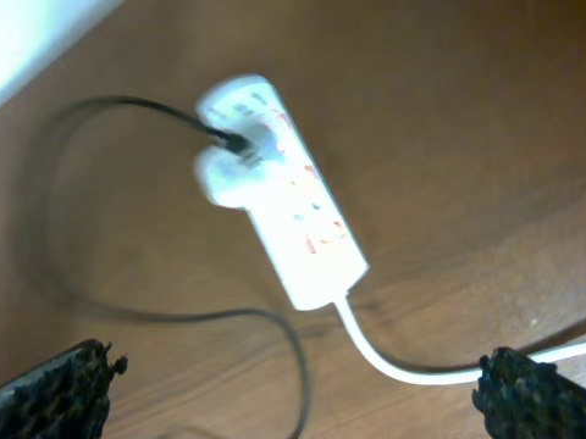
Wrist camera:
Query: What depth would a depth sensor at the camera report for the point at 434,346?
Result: Somewhere near 31.0 cm.
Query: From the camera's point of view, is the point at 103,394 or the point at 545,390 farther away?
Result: That's the point at 103,394.
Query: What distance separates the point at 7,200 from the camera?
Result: Approximately 46.9 cm.
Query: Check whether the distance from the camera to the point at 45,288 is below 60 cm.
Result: yes
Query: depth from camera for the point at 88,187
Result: Maybe 43.2 cm.
